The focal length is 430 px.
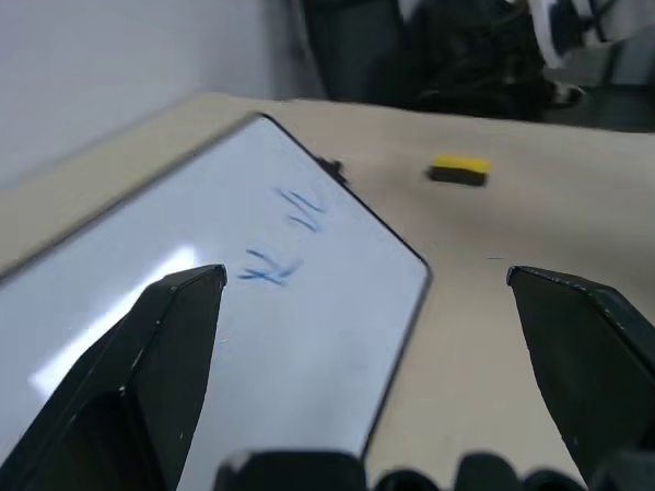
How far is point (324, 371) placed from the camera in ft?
0.85

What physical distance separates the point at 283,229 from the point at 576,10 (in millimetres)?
307

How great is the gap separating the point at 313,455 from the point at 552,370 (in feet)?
0.19

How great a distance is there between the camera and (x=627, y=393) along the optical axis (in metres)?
0.07

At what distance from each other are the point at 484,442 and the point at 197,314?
0.24m

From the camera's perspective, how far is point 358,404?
26.1 cm

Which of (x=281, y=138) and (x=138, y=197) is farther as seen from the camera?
(x=281, y=138)

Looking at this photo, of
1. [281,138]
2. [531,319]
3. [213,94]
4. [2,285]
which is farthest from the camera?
[213,94]

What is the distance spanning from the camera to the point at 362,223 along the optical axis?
35.2cm

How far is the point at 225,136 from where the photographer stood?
0.31 meters

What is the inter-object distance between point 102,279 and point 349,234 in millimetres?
179

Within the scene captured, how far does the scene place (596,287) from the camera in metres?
0.08

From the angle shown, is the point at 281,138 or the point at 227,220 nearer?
the point at 227,220

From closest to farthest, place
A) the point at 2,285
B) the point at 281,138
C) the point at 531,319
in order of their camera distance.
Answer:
the point at 531,319 → the point at 2,285 → the point at 281,138

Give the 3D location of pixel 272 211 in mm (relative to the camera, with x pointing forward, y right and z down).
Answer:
(300, -38, -24)

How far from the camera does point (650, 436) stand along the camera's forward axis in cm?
6.1

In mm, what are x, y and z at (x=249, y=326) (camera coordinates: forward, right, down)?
(246, -44, 46)

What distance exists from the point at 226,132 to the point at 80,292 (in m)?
0.16

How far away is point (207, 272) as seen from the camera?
0.301 feet

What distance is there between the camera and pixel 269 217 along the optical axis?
0.29 m

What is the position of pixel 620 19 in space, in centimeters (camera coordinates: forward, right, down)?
(33.3, 23.3, -18.0)

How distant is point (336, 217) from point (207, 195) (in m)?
0.10

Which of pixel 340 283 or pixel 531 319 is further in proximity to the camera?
pixel 340 283
